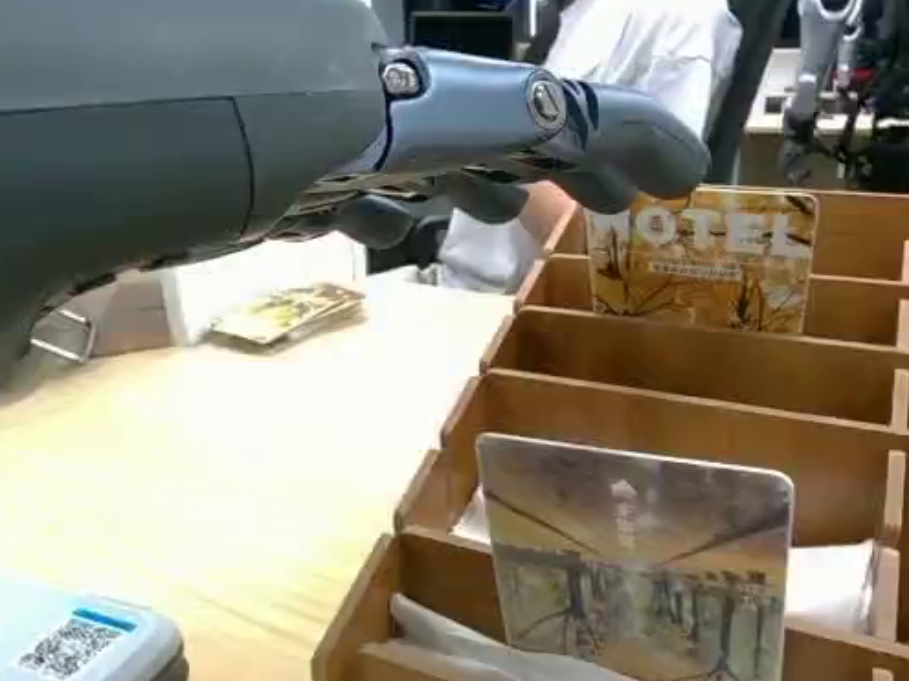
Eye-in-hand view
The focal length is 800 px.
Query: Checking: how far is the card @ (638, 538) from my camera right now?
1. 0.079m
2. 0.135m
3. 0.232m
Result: 2
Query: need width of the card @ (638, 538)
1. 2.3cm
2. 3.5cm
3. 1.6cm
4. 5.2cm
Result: 4
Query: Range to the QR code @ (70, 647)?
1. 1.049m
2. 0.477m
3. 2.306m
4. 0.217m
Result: 4
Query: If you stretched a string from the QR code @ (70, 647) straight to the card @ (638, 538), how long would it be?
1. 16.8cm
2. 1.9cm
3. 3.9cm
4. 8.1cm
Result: 1
